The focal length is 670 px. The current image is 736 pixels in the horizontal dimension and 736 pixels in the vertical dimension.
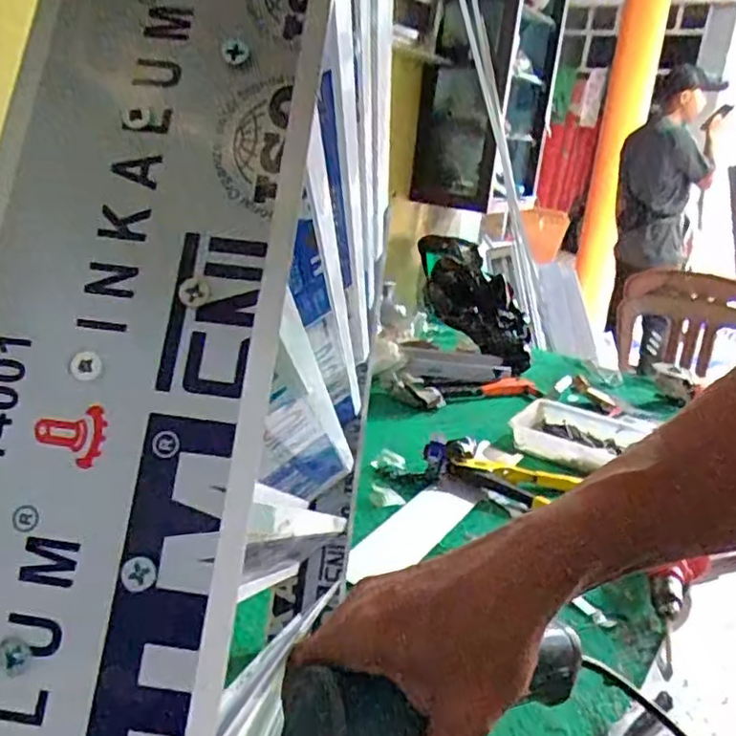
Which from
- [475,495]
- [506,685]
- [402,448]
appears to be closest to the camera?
[506,685]

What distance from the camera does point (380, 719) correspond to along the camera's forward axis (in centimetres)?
30.2

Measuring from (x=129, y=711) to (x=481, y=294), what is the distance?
1535 mm

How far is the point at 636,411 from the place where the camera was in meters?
1.403

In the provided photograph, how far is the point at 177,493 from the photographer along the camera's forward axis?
14.2 centimetres

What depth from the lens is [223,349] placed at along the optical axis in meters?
0.149

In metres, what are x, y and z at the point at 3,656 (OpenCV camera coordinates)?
(-0.075, 0.059, 0.136)

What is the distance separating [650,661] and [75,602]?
71.2 centimetres

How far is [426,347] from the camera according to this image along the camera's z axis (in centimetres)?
162.8

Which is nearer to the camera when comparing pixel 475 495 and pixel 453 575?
pixel 453 575

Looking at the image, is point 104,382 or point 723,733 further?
point 723,733

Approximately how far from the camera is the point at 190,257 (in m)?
0.152

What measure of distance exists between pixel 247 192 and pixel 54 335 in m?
0.055

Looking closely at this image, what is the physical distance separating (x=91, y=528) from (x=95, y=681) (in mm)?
30

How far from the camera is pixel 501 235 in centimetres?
233.4

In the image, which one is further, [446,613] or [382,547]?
[382,547]

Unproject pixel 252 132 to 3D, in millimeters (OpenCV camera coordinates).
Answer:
(-27, -56, 158)

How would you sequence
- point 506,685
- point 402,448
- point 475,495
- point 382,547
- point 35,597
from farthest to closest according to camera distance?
point 402,448 > point 475,495 > point 382,547 > point 506,685 > point 35,597

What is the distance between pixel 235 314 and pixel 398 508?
0.835 meters

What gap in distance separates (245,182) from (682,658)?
740 millimetres

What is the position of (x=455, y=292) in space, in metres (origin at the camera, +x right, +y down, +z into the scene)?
(0.211, -0.183, 1.607)

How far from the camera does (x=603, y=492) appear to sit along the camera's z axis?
330mm

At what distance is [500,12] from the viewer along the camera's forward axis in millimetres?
2197
